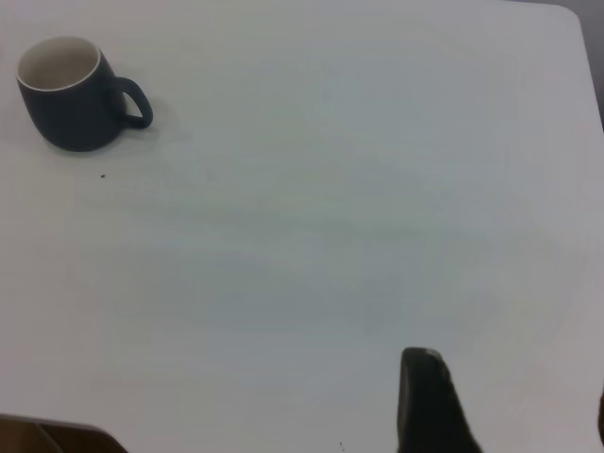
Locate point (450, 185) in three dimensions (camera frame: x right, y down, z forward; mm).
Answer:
(155, -46, 579)

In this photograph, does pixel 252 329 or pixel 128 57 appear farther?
pixel 128 57

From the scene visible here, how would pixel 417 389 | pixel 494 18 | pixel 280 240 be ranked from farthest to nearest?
pixel 494 18, pixel 280 240, pixel 417 389

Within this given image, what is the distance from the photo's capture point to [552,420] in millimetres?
453

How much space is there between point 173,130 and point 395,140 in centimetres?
23.9

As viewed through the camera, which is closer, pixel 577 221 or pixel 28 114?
pixel 577 221

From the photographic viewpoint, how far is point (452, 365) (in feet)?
1.56

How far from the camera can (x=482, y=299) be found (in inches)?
20.06

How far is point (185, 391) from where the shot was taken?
46.8 centimetres

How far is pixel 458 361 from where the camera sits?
479 millimetres

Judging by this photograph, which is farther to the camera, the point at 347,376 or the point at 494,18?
the point at 494,18

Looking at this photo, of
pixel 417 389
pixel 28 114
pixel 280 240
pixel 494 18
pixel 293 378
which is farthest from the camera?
pixel 494 18

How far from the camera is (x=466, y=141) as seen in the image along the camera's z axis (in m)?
0.61

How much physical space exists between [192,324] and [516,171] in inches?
14.02

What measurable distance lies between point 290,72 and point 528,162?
0.28 m

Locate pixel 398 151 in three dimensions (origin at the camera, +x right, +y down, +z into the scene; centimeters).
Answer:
(10.7, -8.4, 60.3)

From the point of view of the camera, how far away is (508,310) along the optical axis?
0.50 meters

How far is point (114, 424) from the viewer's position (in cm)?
45.4

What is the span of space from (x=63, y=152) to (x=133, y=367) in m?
0.26

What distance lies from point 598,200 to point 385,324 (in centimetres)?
25.4

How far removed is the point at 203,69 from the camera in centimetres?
67.3

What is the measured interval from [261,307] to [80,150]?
0.26 meters

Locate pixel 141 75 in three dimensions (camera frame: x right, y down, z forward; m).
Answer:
(-0.180, -0.180, 0.668)
